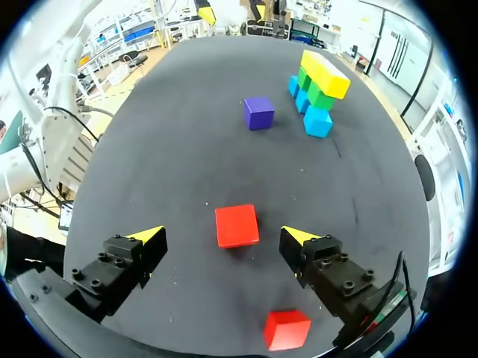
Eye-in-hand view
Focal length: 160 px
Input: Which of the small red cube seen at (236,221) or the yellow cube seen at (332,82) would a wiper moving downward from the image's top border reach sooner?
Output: the yellow cube
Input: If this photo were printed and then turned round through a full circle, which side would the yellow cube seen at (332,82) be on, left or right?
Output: right
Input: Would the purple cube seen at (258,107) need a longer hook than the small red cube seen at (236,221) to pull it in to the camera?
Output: yes
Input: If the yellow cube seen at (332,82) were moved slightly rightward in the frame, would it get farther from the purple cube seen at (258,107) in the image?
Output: yes
